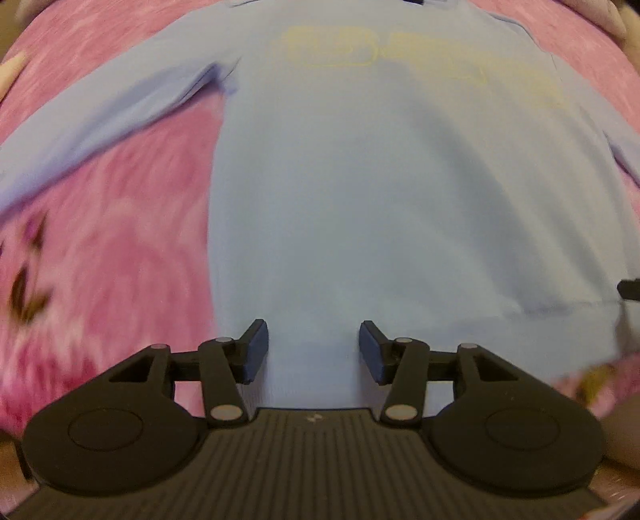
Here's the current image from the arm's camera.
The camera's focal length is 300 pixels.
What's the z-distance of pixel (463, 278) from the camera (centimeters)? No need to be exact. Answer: It's 17cm away.
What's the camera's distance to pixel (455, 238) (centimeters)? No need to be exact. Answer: Maybe 18cm.
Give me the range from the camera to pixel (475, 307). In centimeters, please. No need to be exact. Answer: Looks like 17cm.
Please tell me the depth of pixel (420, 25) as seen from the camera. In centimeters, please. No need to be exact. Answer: Roughly 27cm.
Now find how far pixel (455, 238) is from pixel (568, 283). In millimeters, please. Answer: The distance is about 111mm.
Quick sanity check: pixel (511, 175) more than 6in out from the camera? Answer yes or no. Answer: Yes.
